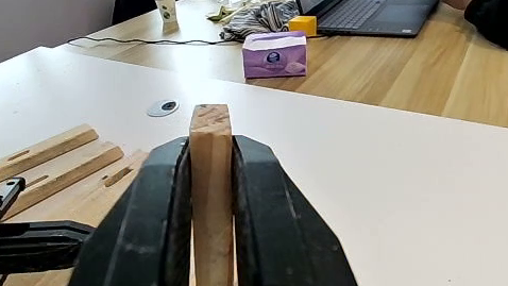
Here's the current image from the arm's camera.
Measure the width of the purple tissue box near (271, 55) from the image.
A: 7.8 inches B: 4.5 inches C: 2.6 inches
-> B
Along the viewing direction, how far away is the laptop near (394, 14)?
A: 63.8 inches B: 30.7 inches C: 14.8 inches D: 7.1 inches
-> B
